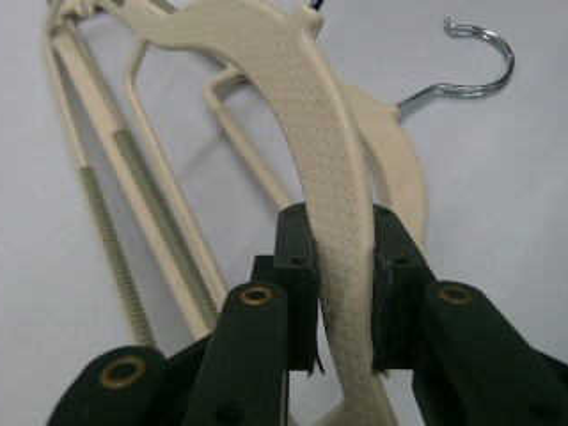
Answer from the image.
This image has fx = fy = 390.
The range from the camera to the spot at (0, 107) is 24.4 cm.
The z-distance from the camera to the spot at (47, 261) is 19.2 cm.
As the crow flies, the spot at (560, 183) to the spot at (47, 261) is 24.5 cm.
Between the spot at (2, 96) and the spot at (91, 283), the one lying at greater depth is the spot at (2, 96).
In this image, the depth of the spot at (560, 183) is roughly 16.9 cm.
